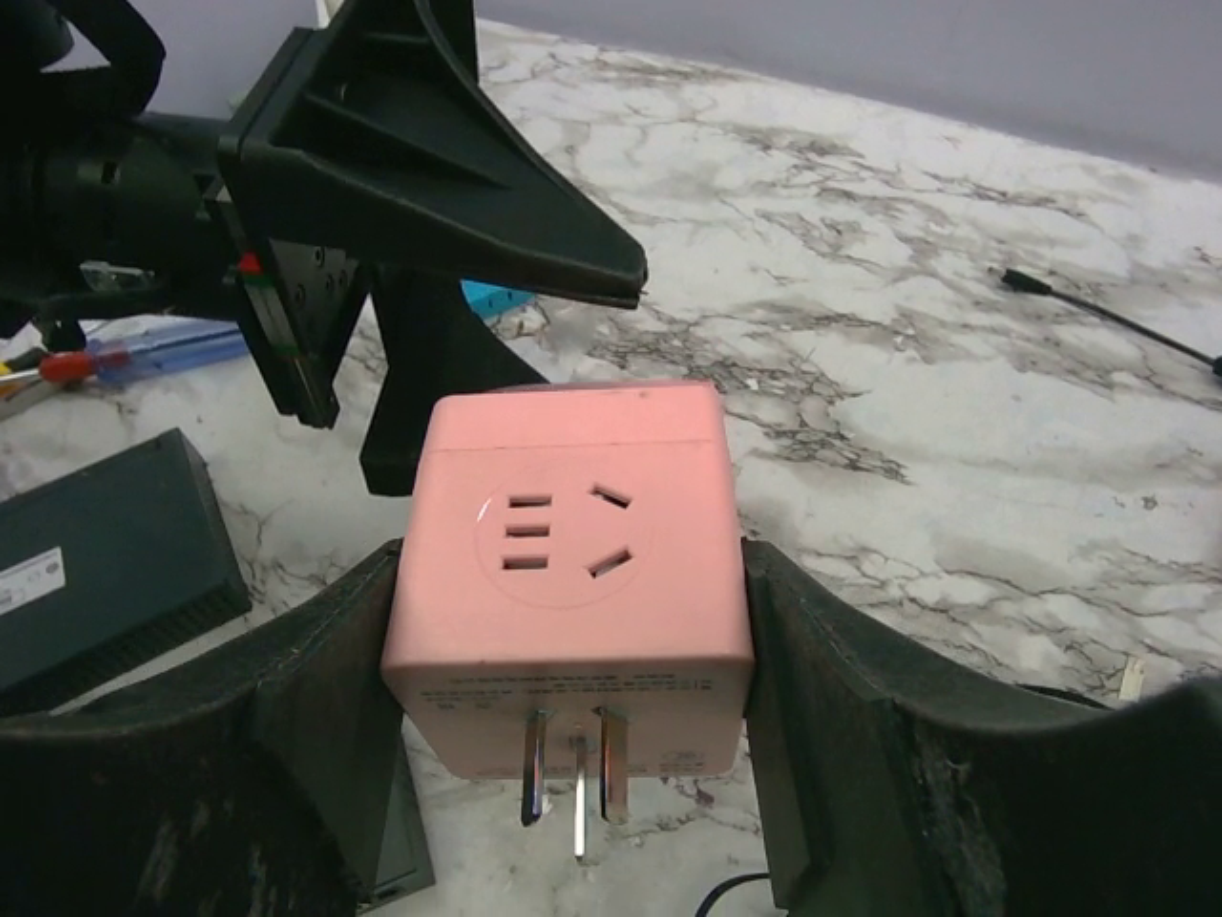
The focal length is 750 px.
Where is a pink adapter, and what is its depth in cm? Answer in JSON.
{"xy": [569, 625], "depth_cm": 11.6}
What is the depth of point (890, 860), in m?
0.071
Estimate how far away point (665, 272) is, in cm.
44.5
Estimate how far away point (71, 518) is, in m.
0.323
